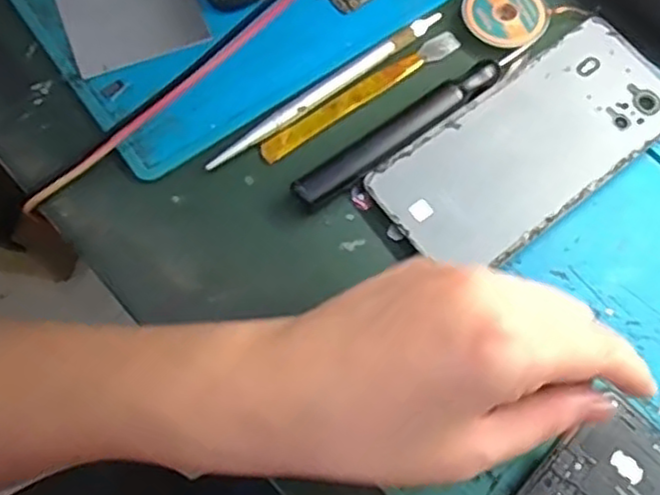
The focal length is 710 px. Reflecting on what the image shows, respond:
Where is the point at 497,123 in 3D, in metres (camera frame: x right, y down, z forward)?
(0.083, -0.061, 0.340)

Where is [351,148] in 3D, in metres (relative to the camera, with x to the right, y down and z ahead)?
(0.011, -0.048, 0.337)

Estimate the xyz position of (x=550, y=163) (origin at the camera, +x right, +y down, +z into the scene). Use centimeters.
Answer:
(10.7, -4.1, 33.1)

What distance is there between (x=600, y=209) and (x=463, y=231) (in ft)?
0.225

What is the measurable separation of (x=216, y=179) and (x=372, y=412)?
0.159m

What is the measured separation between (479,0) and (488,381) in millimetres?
224

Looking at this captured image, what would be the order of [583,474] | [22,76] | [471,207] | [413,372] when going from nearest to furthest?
[413,372] → [583,474] → [471,207] → [22,76]

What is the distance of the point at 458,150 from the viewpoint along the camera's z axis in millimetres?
338

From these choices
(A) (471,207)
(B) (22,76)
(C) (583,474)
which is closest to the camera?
(C) (583,474)

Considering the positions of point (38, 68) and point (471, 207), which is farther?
point (38, 68)

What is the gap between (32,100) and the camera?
35.9 cm

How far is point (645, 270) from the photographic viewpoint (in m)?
0.321

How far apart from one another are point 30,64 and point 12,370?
0.526 ft

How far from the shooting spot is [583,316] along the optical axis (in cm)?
24.2

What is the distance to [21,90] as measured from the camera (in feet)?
1.181

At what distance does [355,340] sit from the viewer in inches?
9.38

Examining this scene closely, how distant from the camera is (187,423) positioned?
0.795 feet

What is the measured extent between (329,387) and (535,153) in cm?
16.9

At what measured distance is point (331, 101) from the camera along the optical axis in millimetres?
352

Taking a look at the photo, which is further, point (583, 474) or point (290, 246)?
point (290, 246)

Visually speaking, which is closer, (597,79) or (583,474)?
(583,474)

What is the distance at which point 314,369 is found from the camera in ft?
0.780

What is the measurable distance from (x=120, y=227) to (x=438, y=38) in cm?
18.6
